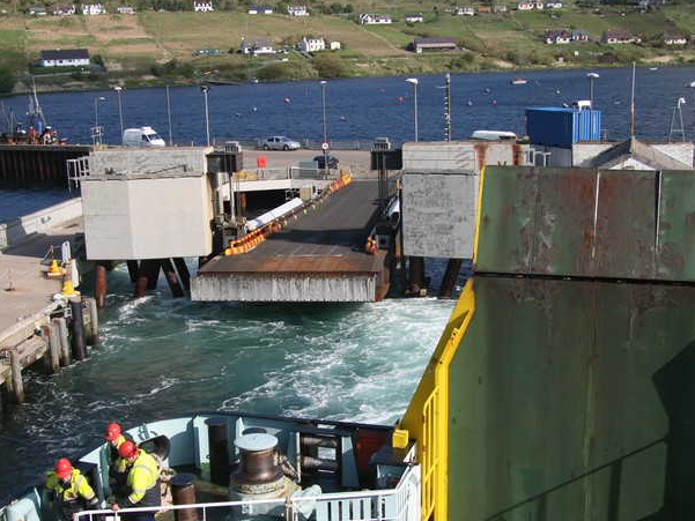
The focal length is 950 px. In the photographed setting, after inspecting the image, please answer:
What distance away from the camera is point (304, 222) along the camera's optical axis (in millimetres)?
48069

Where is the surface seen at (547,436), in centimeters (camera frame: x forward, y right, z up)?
(1153, 245, -215)

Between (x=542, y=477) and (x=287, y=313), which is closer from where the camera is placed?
(x=542, y=477)

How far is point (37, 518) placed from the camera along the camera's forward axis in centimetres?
1274

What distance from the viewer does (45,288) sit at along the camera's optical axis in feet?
127

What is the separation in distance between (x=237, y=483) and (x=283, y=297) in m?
23.2

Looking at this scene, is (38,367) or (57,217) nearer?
(38,367)

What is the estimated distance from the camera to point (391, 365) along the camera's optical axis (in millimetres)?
33259

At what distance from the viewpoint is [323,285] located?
35.6 metres

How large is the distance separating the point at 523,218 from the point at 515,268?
0.62m

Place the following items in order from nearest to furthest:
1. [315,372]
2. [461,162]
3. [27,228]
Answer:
1. [315,372]
2. [461,162]
3. [27,228]

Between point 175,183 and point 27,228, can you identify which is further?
point 27,228

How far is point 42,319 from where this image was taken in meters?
34.2

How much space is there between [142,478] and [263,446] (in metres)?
1.62

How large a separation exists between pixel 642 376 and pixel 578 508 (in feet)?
5.98

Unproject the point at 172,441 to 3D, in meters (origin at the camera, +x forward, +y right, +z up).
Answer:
(15.74, -2.91, -3.03)

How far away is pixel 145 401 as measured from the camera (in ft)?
103

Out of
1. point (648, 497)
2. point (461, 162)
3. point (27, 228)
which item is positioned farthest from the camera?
point (27, 228)

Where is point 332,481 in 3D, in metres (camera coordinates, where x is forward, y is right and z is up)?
(14.93, -0.24, -3.50)

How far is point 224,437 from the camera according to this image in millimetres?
15330

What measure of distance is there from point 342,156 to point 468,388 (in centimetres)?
6265

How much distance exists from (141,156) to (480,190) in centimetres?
3362

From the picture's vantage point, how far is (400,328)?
37585mm
